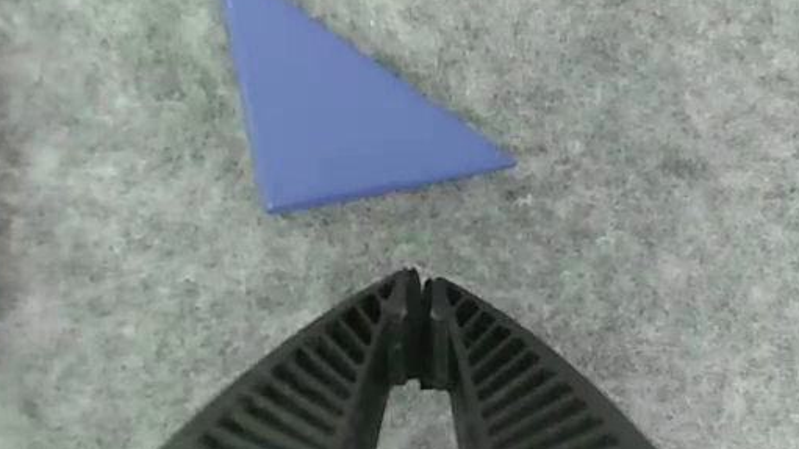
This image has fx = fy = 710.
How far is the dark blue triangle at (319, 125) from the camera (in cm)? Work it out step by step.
True size ≈ 3.3 cm
Edges: (264, 206), (367, 56)
Size in pixels = √((367 - 264)² + (206 - 56)²) = 182 px
Depth = focal length × true size / size in pixels = 710 × 3.3 / 182 = 12.9 cm
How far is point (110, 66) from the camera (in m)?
0.132
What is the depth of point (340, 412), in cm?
9.7
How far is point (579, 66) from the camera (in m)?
0.147
